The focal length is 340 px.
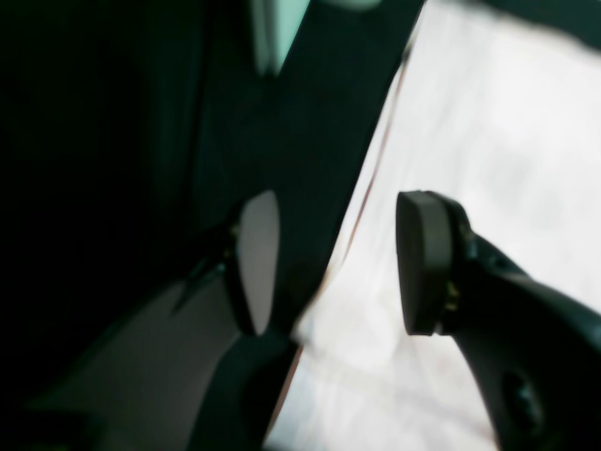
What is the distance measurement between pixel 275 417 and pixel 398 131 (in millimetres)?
198

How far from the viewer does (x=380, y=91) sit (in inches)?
10.01

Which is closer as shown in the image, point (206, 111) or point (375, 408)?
point (375, 408)

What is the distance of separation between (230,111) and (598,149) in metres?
0.278

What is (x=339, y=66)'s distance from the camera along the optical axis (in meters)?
0.262

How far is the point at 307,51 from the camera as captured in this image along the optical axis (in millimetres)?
265

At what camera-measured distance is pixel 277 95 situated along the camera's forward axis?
250 mm

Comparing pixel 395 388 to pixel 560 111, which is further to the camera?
pixel 560 111

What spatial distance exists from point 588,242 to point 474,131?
111mm

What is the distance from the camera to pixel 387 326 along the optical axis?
0.619 ft

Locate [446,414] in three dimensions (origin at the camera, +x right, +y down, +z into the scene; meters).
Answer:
(0.077, 0.100, 0.170)

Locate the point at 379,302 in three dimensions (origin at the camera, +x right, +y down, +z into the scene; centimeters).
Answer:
(4.6, 4.5, 19.5)

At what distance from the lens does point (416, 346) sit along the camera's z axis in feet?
0.603

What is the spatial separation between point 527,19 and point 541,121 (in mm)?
116

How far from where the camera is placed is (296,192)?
0.736ft

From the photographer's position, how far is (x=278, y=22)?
0.801 feet

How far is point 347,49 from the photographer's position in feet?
0.879

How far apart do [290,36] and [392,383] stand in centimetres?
25.1

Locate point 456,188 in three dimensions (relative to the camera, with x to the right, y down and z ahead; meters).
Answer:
(0.109, -0.026, 0.225)

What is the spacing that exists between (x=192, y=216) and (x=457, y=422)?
0.187m
